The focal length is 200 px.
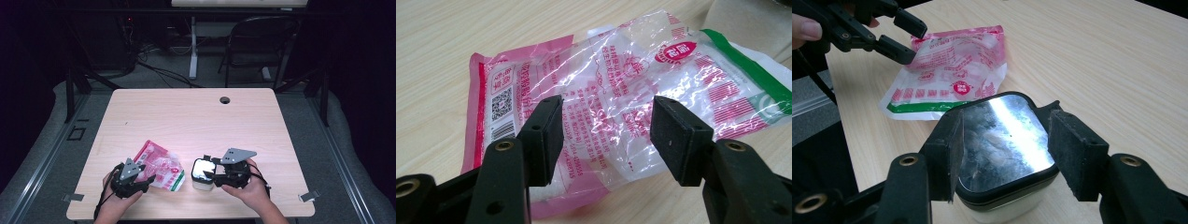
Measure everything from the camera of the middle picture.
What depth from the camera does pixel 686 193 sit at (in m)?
0.142

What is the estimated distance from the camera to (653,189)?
0.145m

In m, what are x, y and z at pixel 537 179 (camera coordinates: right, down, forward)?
(-0.022, 0.026, 0.079)

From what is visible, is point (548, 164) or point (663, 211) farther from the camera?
point (663, 211)

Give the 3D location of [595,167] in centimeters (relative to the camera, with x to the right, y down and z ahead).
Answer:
(0.1, 3.6, 13.1)

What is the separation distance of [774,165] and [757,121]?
0.069 m

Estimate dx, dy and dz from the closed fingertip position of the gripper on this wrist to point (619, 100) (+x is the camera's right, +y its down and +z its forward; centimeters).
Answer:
(0.8, -1.0, 3.0)

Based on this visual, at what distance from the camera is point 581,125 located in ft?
0.466

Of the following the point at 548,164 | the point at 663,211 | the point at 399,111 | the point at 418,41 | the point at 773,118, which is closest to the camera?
the point at 548,164

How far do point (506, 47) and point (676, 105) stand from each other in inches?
8.10

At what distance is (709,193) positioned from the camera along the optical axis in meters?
0.067

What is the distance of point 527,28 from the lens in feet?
0.792

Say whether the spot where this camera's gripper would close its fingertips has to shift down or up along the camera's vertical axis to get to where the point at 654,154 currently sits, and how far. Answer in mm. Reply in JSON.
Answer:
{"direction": "down", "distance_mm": 23}

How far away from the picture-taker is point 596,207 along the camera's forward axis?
142mm

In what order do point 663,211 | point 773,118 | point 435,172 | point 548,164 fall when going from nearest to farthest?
point 548,164 < point 773,118 < point 663,211 < point 435,172

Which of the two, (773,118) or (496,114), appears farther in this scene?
(496,114)

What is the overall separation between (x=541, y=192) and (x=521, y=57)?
0.129 m

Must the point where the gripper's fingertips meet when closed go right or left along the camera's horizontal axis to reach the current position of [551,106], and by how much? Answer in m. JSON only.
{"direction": "left", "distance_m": 0.029}

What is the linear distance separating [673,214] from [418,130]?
0.729 feet

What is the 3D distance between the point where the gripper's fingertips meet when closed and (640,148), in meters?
0.031

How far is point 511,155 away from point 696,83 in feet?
0.386

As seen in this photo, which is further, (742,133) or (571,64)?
(571,64)

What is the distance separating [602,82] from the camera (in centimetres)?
15.0

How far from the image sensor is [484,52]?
0.739ft

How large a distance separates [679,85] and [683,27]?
0.182 feet

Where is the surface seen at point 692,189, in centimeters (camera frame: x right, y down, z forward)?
(7.0, 5.5, 14.3)

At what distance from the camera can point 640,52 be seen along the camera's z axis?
154 mm
